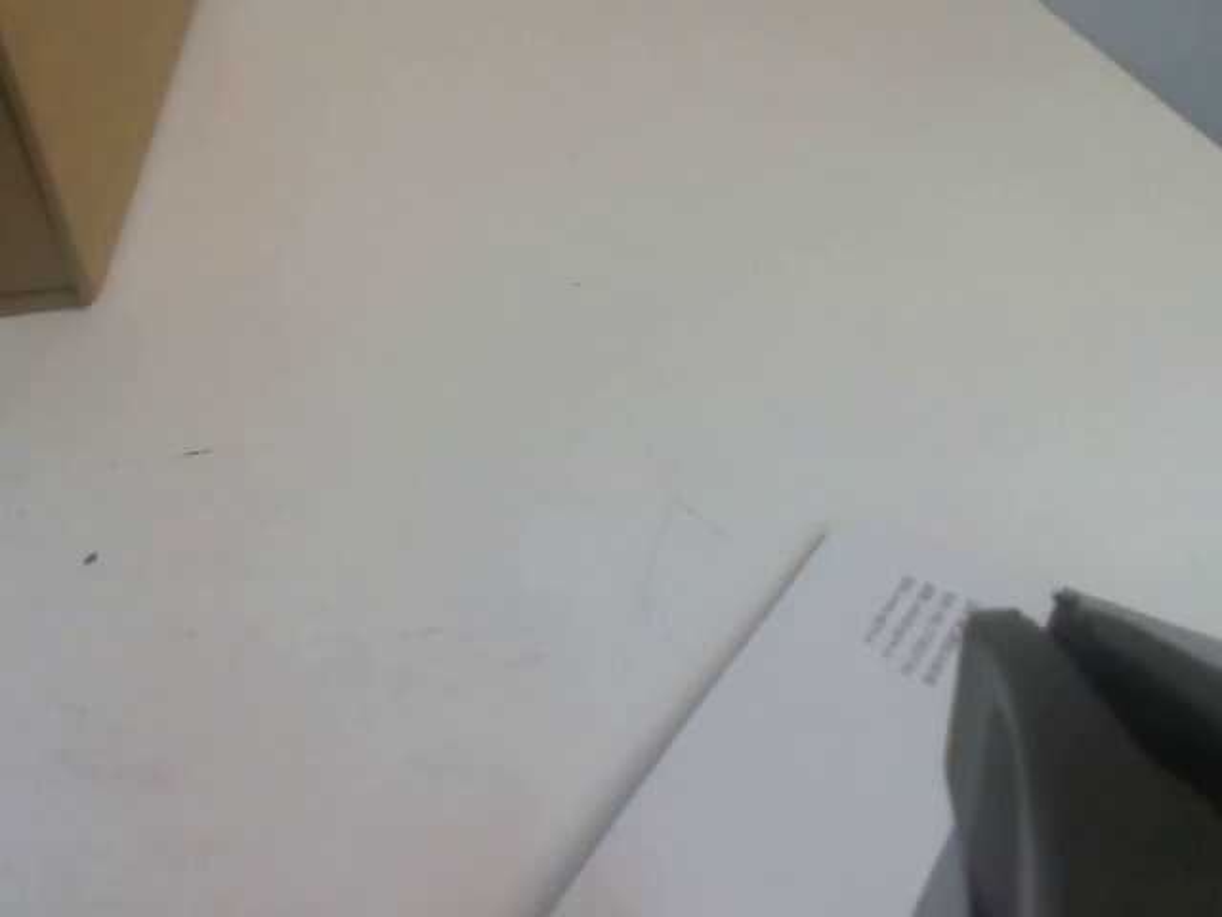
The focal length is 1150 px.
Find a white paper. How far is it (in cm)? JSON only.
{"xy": [804, 767], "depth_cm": 25.5}
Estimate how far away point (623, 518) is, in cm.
32.0
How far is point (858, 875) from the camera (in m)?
0.24
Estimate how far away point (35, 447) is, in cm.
35.9
